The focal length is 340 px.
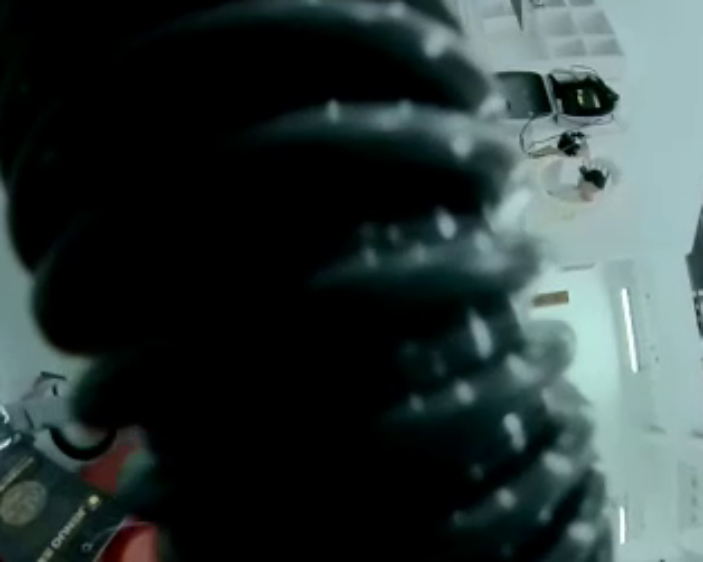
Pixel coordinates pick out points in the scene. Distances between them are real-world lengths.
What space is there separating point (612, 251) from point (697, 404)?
2.485 meters

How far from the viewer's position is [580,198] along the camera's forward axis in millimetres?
2277

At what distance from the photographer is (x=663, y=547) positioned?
2.482 ft

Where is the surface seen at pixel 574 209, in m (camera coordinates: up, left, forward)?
(0.650, -1.618, 2.292)

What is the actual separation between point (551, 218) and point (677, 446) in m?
3.047

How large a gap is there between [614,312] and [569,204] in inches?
121.77

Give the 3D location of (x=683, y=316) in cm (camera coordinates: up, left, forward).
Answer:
(-13.4, -384.6, 280.7)

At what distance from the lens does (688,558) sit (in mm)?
638

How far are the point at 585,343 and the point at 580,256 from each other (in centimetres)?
281.3

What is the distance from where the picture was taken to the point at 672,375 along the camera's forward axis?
285.6 cm

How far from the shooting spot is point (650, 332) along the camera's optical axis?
339.6 centimetres

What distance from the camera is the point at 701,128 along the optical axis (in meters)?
1.980

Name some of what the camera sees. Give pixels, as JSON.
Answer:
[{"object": "hose", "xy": [345, 381]}]

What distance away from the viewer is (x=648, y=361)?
3.459 meters

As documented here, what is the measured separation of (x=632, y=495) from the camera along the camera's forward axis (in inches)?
123.17
